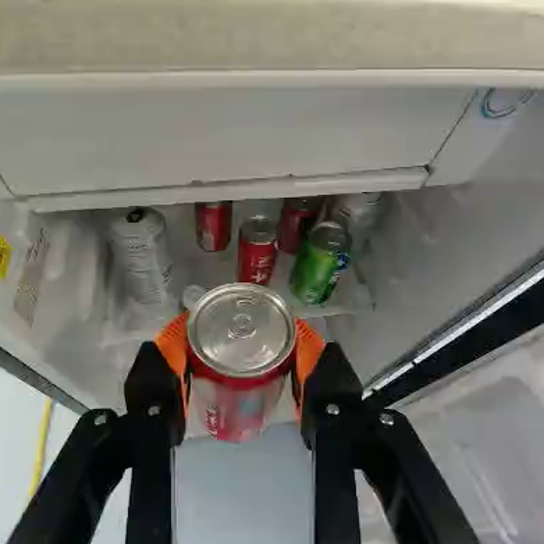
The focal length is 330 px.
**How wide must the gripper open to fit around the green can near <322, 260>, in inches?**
Somewhere near 2.4 in.

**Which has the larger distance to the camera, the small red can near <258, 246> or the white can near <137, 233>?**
The small red can is more distant.

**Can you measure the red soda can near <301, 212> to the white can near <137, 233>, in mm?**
Around 232 mm, point to point.

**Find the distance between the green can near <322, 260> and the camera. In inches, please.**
About 16.2 in.

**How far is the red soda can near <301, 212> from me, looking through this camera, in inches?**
Maybe 18.6 in.

